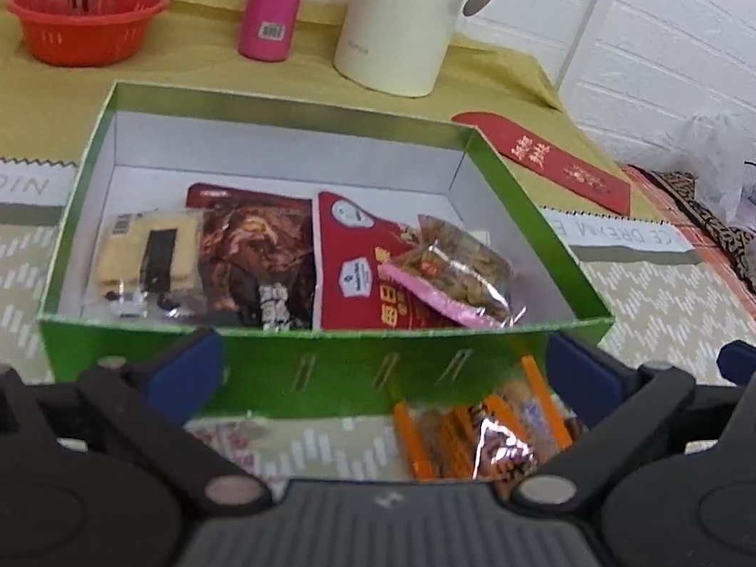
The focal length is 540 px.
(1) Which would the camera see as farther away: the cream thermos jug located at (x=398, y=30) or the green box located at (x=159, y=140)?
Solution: The cream thermos jug
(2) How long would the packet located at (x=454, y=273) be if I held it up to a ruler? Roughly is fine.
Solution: 69 millimetres
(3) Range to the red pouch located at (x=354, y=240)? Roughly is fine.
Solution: 318 millimetres
